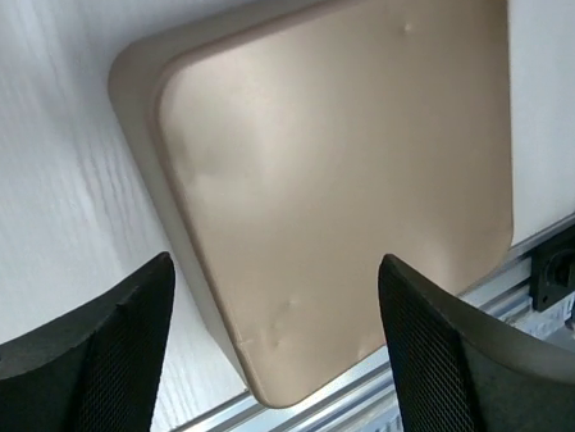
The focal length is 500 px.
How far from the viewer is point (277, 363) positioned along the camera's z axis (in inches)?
9.37

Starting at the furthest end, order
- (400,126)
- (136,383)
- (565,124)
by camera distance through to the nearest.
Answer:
(565,124), (400,126), (136,383)

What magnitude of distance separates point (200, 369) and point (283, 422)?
0.295 ft

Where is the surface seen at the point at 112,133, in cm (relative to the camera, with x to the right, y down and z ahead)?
(-8.0, -3.8, 22.9)

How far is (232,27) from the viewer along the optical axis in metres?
0.191

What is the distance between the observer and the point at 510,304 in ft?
1.486

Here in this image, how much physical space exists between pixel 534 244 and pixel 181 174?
361mm

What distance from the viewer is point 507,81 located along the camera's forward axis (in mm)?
251

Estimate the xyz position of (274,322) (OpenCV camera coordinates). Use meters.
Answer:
(-0.006, 0.048, 0.229)

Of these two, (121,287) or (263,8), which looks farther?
(263,8)

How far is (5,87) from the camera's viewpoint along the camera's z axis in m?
0.201

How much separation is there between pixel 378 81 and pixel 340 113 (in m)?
0.022

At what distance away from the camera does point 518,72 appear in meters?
0.352

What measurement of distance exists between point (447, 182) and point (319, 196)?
0.077 metres

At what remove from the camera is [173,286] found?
14.6cm

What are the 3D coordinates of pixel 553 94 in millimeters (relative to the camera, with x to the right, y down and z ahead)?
(205, -94, 382)

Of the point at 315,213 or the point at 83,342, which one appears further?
the point at 315,213

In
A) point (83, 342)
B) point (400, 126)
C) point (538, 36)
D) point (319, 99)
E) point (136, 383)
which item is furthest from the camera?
point (538, 36)

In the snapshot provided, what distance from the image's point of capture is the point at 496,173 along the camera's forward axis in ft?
0.889

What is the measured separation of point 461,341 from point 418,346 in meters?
0.025

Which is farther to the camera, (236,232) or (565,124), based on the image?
(565,124)

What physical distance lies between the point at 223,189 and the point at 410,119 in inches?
3.64

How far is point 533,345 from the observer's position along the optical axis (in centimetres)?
8.2
